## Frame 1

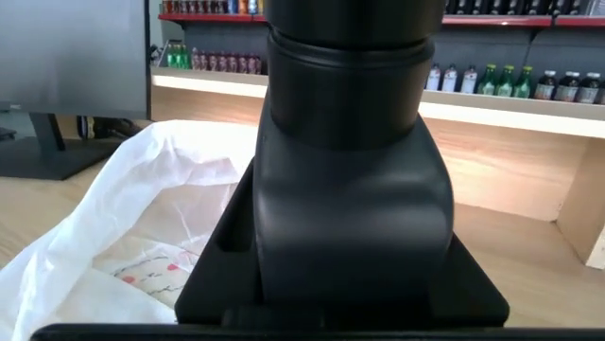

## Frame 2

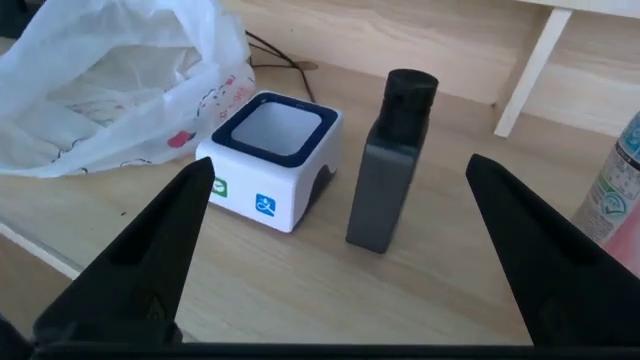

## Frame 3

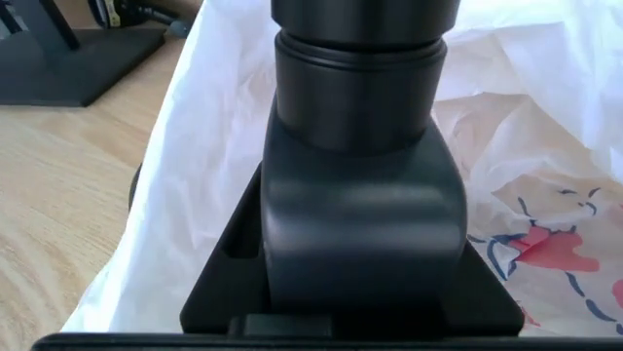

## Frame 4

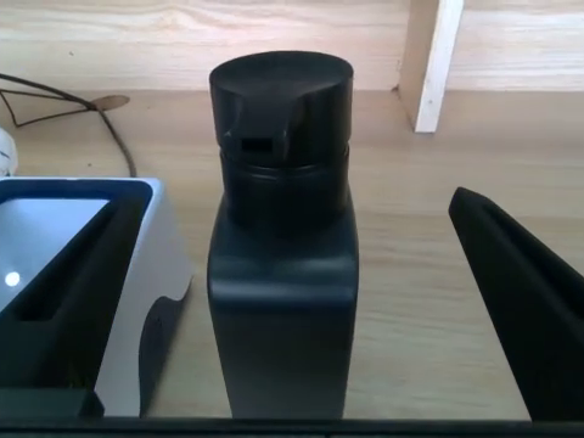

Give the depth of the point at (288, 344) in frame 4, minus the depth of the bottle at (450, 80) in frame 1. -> -170.0 centimetres
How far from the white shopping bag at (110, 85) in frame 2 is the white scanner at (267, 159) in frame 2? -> 35.4 centimetres
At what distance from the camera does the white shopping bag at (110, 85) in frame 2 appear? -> 47.1 centimetres
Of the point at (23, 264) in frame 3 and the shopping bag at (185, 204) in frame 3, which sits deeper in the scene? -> The point at (23, 264) in frame 3
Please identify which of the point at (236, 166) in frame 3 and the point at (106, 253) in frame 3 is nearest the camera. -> The point at (236, 166) in frame 3
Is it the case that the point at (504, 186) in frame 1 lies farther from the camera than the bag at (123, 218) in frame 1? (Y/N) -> Y
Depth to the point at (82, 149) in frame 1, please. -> 67.5 centimetres
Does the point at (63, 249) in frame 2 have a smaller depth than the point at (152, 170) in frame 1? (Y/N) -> Y
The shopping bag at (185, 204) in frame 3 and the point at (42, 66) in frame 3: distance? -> 40.2 centimetres
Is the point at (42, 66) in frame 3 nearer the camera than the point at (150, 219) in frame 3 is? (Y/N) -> N
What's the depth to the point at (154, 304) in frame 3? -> 12.4 centimetres
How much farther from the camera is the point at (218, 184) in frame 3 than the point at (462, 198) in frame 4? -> 3.1 centimetres
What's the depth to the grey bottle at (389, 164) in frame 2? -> 22.0 centimetres
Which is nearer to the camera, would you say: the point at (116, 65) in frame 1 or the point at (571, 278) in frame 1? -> The point at (571, 278) in frame 1
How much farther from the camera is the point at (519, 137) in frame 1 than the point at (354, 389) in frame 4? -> 25.1 centimetres
